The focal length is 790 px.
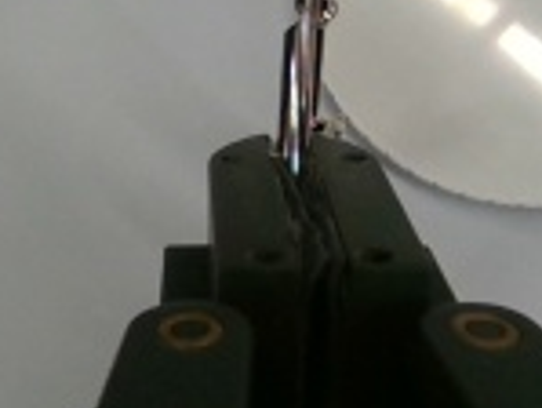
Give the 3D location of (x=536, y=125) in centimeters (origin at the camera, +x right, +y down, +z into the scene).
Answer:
(9.4, -2.8, 28.5)

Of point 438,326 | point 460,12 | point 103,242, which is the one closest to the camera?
point 438,326

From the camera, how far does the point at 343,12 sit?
297mm

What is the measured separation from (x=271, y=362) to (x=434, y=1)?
237 mm

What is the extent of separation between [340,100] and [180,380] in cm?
23.8

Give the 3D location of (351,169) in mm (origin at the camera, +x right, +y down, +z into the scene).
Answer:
(11, -5, 110)

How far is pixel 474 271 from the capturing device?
301 mm

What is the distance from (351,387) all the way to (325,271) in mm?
12

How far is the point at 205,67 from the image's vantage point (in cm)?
31.8

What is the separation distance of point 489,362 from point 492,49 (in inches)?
9.35

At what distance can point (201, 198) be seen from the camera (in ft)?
1.047

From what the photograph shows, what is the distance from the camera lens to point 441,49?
0.291 metres

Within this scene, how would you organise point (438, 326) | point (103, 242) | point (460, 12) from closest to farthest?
1. point (438, 326)
2. point (460, 12)
3. point (103, 242)

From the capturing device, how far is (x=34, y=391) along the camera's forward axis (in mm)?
330

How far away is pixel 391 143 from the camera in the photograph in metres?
0.292

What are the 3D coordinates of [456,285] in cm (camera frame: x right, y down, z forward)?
(6.8, 3.0, 30.2)

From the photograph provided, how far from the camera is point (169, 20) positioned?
321 mm

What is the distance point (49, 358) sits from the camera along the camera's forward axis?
32.9 centimetres

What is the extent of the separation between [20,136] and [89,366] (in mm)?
101

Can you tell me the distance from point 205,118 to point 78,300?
0.303 ft

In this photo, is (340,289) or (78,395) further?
(78,395)

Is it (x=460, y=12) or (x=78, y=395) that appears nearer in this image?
(x=460, y=12)
